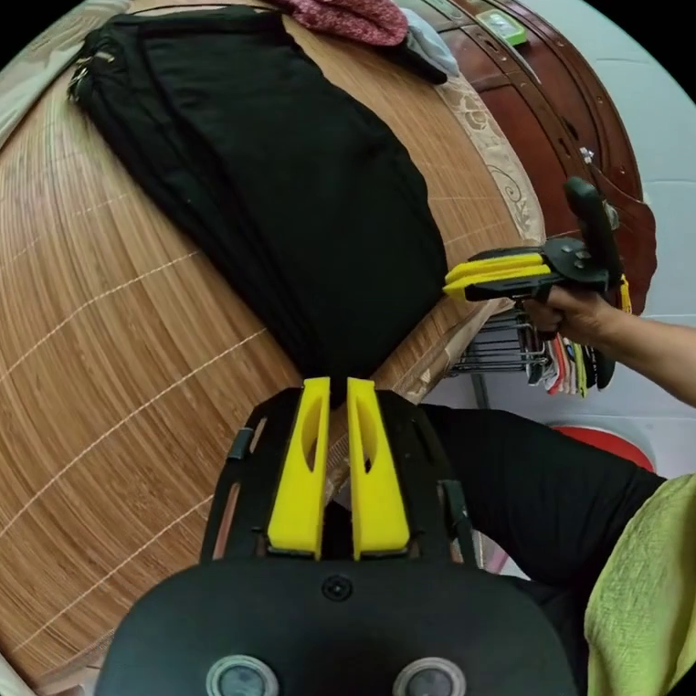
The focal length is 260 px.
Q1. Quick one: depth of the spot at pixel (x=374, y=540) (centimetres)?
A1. Estimated at 5.4 cm.

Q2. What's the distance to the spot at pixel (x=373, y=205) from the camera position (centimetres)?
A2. Roughly 21.9 cm from the viewpoint.

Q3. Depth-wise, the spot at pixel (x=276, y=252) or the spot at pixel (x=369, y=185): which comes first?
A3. It's the spot at pixel (x=276, y=252).

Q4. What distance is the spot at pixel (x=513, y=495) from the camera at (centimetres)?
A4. It's roughly 26.3 cm from the lens.

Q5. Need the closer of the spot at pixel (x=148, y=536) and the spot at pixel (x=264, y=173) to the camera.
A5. It looks like the spot at pixel (x=148, y=536) is nearer.

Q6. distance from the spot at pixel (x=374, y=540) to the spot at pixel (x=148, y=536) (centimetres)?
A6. approx 13.6 cm

